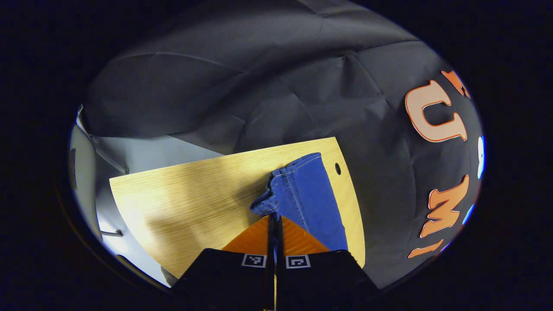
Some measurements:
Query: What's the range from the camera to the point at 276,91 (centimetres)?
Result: about 60 centimetres
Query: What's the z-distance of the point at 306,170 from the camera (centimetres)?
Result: about 36 centimetres
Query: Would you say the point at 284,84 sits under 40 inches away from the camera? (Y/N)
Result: Y
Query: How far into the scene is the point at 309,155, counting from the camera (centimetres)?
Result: about 40 centimetres
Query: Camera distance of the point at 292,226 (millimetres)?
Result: about 108 millimetres
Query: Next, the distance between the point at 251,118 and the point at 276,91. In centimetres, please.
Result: about 24 centimetres
